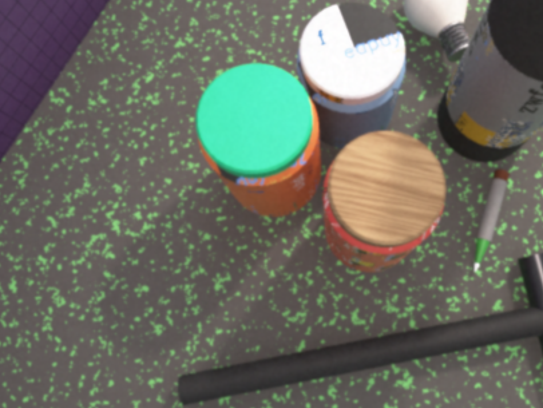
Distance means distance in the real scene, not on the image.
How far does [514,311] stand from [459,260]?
6.3 cm

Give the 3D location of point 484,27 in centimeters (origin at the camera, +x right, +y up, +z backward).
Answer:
(14.1, 11.6, -31.7)

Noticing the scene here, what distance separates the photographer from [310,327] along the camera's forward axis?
0.430 metres

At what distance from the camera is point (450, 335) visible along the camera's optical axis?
0.390 m

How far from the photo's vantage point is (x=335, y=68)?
1.208 ft

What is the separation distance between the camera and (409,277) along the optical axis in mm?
429

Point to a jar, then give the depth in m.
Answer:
[351,70], 0.366 m

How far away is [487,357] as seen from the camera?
1.329 feet

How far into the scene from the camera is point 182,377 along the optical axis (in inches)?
16.29

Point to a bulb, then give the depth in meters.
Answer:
(439, 7), 0.433 meters

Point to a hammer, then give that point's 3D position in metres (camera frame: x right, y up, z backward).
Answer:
(413, 345), at (0.118, -0.117, -0.391)

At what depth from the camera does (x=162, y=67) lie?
19.92 inches

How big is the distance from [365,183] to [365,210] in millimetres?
17

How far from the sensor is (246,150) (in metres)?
0.336

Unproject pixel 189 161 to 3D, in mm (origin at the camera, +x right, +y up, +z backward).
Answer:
(-77, 40, -480)
